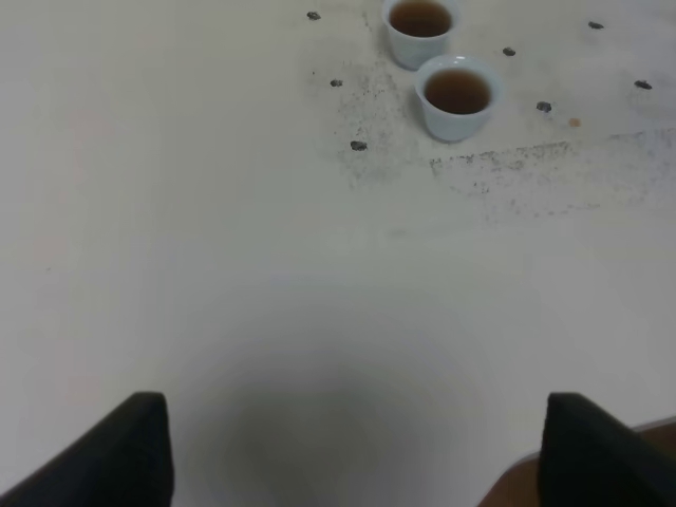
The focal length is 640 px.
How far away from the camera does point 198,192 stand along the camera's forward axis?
39.7 centimetres

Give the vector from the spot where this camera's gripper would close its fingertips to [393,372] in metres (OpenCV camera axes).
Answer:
(0.022, 0.029, 0.206)

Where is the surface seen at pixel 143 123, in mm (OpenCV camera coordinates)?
(-134, -90, 432)

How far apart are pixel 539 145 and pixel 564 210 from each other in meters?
0.06

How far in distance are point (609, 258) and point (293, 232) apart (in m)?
0.18

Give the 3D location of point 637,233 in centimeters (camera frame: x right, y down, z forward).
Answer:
(17.5, -1.4, 38.5)

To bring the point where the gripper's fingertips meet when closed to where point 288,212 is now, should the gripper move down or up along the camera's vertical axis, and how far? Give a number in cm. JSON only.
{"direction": "up", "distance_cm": 5.7}

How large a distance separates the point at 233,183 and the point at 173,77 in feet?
0.36

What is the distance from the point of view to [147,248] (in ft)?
1.22

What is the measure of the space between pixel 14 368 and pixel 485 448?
23.7 centimetres

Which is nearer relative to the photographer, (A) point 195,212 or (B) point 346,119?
(A) point 195,212

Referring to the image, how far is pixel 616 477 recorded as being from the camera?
91 mm

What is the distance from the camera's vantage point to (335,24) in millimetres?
494

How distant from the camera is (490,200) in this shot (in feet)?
1.30

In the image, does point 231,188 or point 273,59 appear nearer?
point 231,188

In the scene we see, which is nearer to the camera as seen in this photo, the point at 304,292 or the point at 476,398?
the point at 476,398

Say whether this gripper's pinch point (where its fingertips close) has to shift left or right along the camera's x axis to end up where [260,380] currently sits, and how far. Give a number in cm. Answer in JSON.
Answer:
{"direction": "left", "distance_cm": 4.6}

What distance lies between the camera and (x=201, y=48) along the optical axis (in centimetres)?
47.7

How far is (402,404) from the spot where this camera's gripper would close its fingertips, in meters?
0.20

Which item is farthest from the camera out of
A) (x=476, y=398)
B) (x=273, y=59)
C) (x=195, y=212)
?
(x=273, y=59)

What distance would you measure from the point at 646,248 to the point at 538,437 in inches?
12.49

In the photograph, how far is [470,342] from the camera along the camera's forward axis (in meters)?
0.34

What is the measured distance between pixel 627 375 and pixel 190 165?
0.28 m

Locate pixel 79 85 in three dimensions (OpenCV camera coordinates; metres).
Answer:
(-0.185, -0.121, 0.452)

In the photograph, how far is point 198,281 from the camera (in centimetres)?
35.9

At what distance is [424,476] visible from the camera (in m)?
0.30

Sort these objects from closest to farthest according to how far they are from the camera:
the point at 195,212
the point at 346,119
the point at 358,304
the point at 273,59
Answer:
the point at 358,304 < the point at 195,212 < the point at 346,119 < the point at 273,59
